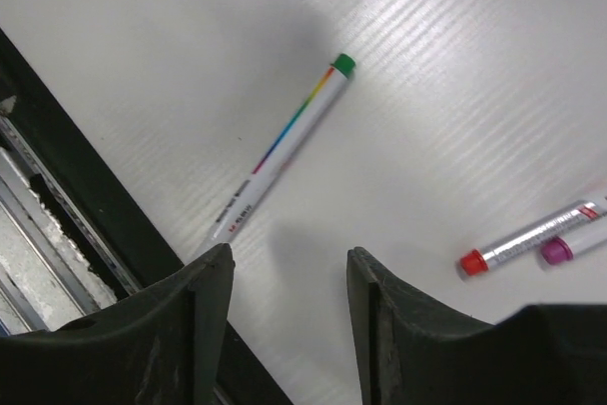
**Question:** With the camera held level facing north, which way from centre lies the red cap at <472, 263>, east or west?
A: west
B: east
**Answer:** B

**Question:** Which side of the photo is the magenta cap at <557, 253> on, left or right?
A: right
B: left
**Answer:** A

**Question:** Assuming grippers parked at each side edge of the image and the closer one picks things up, will the right gripper pick up the red cap at <472, 263>?
A: yes
B: no
**Answer:** A

**Question:** Looking at this photo's reflection in a mirror, which side of the picture is the magenta cap at <557, 253> on, left or right?
A: left
B: right
**Answer:** A

